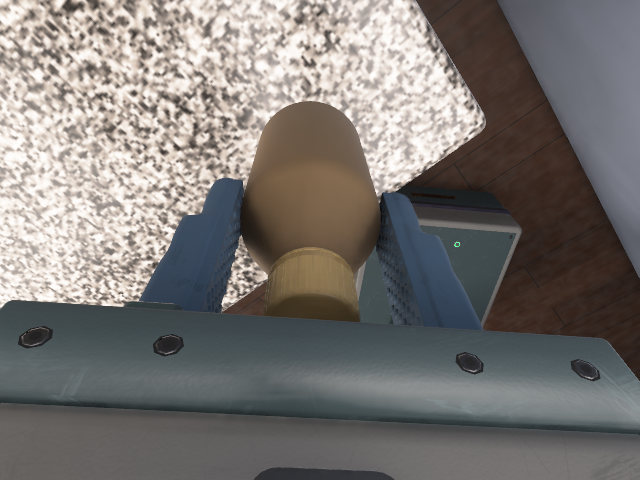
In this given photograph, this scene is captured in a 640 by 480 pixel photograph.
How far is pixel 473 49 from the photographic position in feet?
3.882

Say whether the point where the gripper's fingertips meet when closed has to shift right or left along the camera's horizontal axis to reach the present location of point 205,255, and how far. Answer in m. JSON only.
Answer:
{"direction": "left", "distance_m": 0.027}

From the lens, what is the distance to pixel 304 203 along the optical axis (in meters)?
0.133

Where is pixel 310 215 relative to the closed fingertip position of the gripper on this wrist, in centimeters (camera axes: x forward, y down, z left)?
(-3.3, 0.4, -0.1)

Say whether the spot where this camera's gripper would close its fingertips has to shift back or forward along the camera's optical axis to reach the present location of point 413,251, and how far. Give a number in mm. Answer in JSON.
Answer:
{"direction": "back", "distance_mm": 39}

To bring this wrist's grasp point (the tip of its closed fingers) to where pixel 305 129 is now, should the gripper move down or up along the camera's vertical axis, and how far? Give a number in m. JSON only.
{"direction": "up", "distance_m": 0.031}

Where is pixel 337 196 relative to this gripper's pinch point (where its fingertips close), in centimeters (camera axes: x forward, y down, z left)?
(-2.7, -0.2, -0.9)

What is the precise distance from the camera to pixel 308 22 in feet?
1.098

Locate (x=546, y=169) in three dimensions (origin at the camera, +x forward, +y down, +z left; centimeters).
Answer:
(137.7, -22.7, -72.9)

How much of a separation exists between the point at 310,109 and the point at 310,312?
0.113m

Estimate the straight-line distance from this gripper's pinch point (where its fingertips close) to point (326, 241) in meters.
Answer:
0.039

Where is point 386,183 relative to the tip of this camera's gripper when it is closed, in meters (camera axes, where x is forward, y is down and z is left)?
(0.245, -0.042, -0.067)

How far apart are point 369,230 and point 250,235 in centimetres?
4.0

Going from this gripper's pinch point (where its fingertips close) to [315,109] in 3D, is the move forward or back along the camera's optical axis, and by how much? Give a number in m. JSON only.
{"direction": "forward", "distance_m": 0.029}

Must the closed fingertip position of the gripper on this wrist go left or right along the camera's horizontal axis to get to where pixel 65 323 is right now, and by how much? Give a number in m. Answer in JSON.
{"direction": "left", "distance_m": 0.039}

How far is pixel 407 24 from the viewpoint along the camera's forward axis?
337 mm

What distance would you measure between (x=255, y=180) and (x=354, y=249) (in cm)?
4.2

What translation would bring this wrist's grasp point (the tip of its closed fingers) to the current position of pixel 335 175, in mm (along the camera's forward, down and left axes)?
(-24, -9, -9)

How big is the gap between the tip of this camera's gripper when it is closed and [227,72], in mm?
239

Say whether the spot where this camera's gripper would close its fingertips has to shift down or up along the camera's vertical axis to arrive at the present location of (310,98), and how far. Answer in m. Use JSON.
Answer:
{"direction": "up", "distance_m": 0.109}
